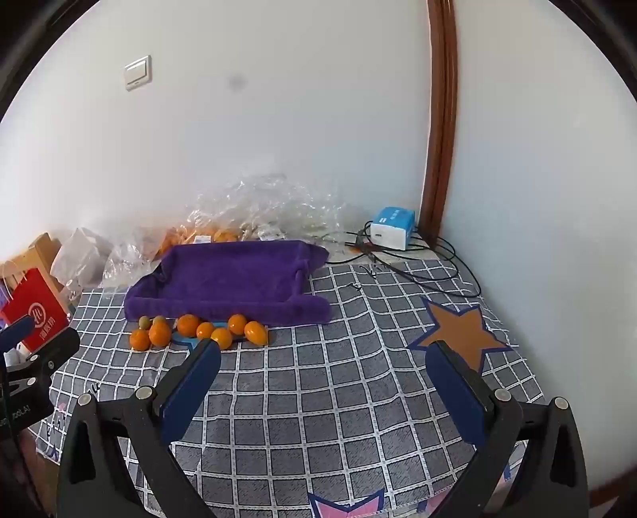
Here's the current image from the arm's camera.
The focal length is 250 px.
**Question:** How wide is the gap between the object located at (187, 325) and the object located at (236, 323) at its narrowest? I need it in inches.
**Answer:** 2.1

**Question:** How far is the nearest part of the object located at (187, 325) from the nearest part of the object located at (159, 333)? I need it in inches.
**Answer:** 0.5

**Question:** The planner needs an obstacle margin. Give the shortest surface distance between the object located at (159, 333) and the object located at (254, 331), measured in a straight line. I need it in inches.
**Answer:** 5.1

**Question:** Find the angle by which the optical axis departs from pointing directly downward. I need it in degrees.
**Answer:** 57

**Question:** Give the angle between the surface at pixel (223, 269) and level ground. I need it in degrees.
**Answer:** 0

